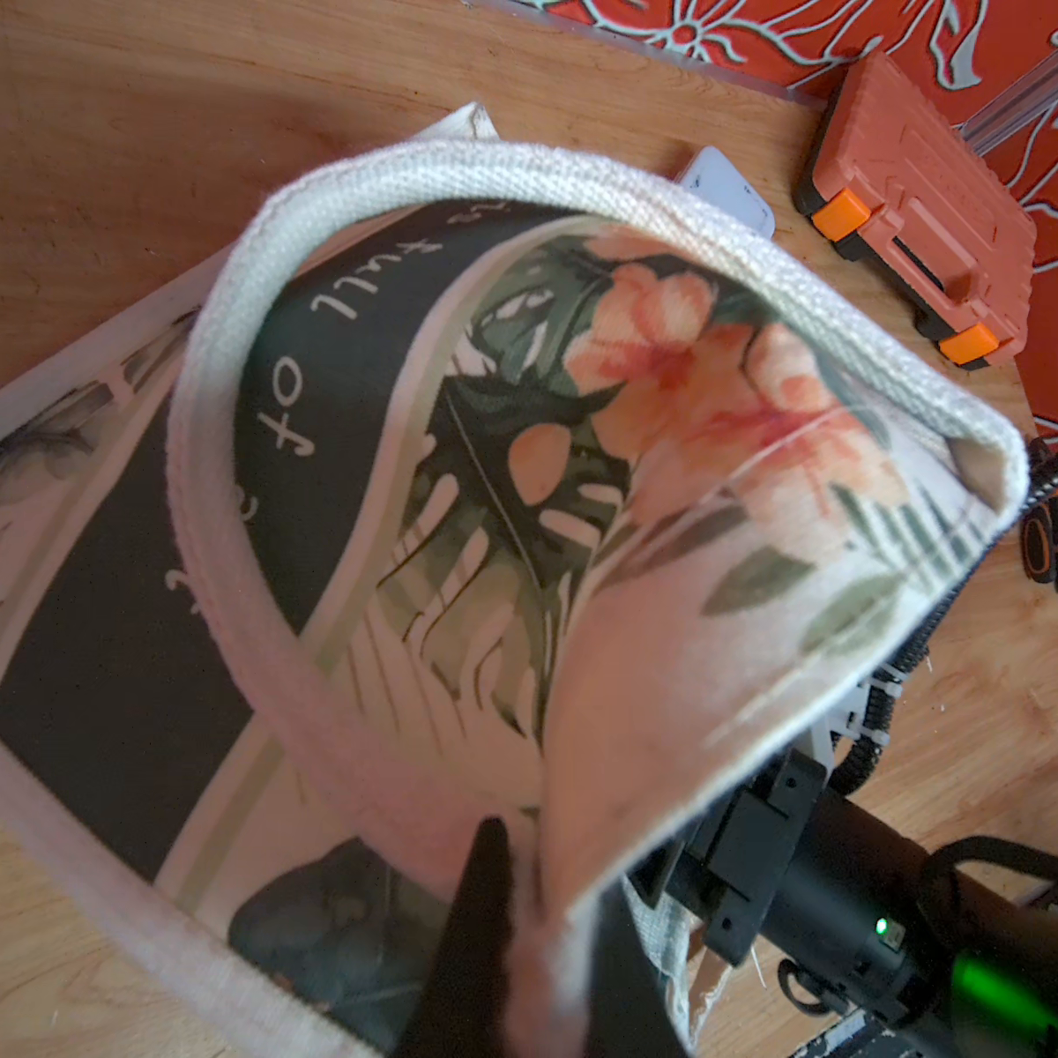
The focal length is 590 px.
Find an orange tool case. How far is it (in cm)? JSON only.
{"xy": [911, 204], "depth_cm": 54.0}
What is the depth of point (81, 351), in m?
0.284
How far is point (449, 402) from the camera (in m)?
0.154
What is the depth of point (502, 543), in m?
0.136
